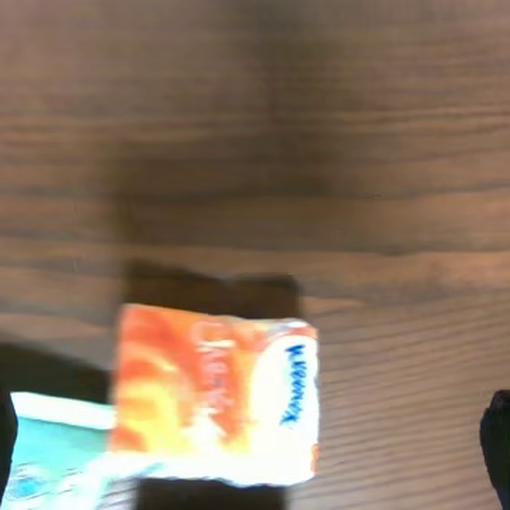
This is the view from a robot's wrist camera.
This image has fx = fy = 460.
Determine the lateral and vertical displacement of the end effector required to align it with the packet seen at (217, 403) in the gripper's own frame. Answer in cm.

1.2 to the left, 4.0 down

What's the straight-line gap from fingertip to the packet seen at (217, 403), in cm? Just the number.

6.2

